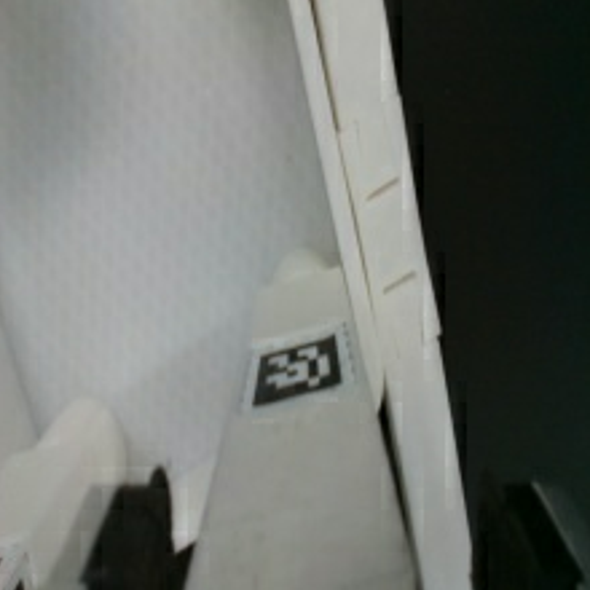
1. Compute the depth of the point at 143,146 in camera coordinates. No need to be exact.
17 centimetres
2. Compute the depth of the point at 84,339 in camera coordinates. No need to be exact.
19 centimetres
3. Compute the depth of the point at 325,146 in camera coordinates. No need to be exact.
15 centimetres
